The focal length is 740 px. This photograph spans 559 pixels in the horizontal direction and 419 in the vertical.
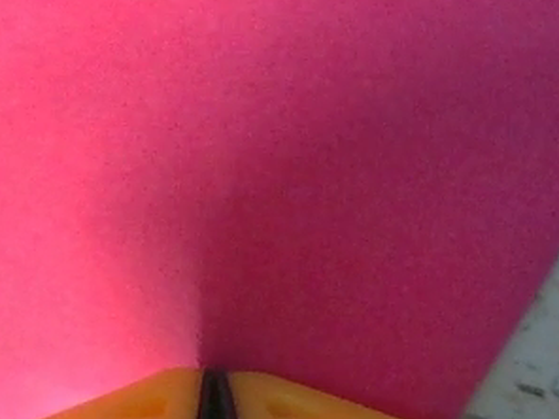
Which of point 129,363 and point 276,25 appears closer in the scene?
point 276,25

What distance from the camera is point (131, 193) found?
0.080m

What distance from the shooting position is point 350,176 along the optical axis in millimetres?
74

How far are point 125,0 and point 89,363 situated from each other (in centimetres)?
4.6

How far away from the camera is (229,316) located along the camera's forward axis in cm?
8.6

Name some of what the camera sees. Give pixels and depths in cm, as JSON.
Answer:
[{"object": "sheet", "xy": [167, 10], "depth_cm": 6.9}]

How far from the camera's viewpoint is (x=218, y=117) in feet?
0.244

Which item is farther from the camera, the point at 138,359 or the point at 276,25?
the point at 138,359

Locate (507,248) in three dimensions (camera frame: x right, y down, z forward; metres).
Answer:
(0.021, 0.003, 0.072)

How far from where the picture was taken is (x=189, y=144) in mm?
76

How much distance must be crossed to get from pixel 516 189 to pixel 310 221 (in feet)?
0.066

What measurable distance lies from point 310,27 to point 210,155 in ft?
0.057

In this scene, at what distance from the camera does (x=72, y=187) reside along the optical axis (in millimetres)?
80

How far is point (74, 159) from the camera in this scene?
0.258 ft

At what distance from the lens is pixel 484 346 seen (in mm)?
77

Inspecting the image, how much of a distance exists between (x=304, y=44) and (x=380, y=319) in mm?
30

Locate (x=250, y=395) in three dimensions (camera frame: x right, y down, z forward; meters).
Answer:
(-0.003, 0.020, 0.082)
